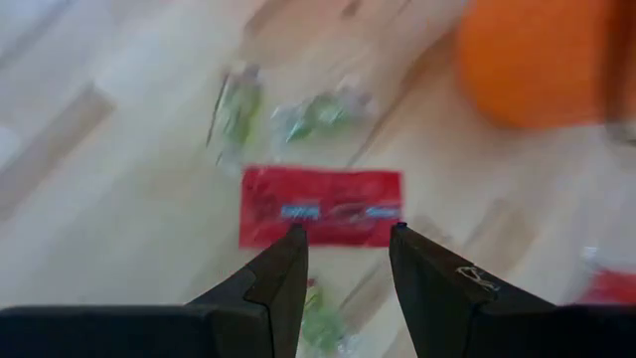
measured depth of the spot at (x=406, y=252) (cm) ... 8.9
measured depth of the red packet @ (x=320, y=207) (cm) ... 21.9
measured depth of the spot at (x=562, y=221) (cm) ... 24.4
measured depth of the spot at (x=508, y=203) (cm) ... 23.9
